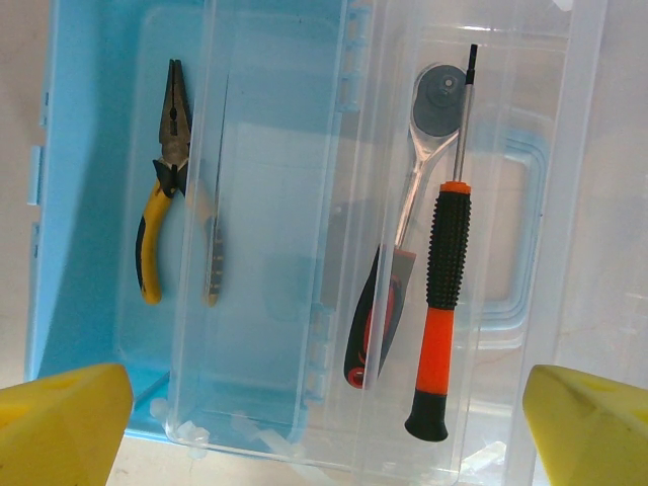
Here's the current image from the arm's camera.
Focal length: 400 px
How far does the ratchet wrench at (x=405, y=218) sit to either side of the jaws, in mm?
35 millimeters to the right

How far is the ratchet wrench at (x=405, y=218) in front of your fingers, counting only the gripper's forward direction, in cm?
9.5 centimeters

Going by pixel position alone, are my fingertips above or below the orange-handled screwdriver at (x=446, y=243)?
Below

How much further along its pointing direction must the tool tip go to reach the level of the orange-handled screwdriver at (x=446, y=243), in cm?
6.1 centimeters

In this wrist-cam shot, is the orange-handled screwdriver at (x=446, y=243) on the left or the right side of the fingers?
Right

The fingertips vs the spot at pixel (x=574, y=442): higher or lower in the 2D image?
Higher

